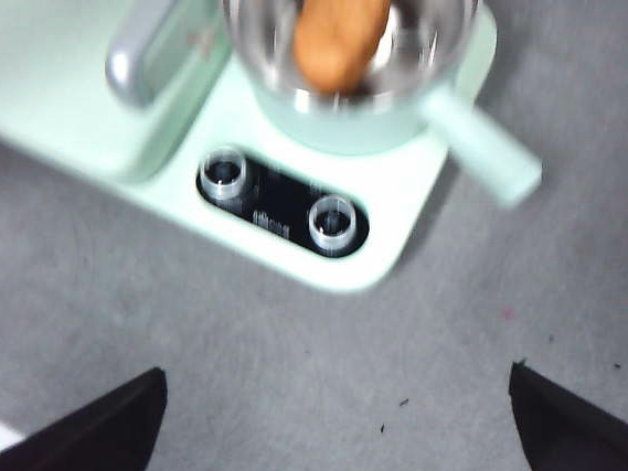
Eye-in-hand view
Input: Before grasping the steamer at pixel (x=357, y=110), does the gripper need to go left?
Output: No.
Input: From the hand camera, give the potato at pixel (x=339, y=42)'s vertical offset from the gripper centerline. [centimetres]
Output: up by 8.7
Input: From the end effector's own viewpoint, up or down to point at the steamer at pixel (x=357, y=110)?
Output: up
Input: In the approach direction, what's the distance between the fingertips and the steamer at pixel (x=357, y=110)? [centimetres] Just the number.
Output: 19.9
